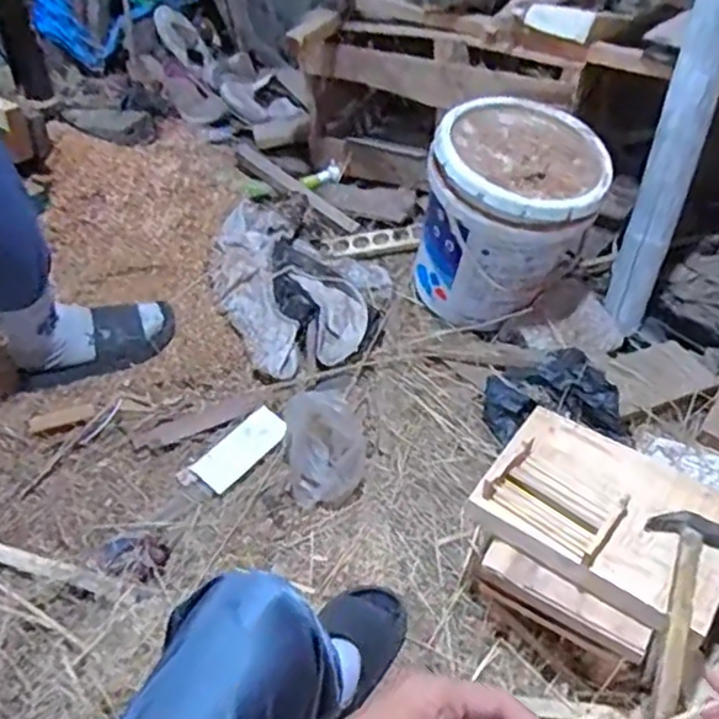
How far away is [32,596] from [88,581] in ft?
0.239

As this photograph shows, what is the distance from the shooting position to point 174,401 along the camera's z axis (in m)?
1.144

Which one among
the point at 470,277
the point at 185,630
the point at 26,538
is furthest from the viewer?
the point at 470,277

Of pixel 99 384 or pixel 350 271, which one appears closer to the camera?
pixel 99 384

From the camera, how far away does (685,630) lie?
709 millimetres

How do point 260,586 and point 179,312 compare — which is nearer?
point 260,586

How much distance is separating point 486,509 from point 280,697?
19.02 inches

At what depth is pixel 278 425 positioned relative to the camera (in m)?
1.118

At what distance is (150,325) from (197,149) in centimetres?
51.9

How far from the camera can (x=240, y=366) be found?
121.5cm

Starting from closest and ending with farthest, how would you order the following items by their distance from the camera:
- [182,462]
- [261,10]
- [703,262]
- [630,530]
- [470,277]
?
[630,530] → [182,462] → [470,277] → [703,262] → [261,10]

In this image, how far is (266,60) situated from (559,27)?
0.966m

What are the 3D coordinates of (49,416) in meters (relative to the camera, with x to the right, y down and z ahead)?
(-0.492, 0.091, 1.091)

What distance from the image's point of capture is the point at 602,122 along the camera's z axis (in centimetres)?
139.9

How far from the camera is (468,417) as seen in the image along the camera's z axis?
3.839ft

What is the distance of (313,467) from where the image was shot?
3.421 feet

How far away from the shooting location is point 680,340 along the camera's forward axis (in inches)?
50.32

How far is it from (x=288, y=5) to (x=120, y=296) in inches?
38.91

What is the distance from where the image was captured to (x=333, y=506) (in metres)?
1.041

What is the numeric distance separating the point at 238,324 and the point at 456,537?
1.796ft

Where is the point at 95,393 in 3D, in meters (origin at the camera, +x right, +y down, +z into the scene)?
(-0.435, 0.056, 1.130)

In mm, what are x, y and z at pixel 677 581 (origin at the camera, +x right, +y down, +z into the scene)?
(345, 241, 743)

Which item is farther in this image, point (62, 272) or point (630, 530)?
point (62, 272)
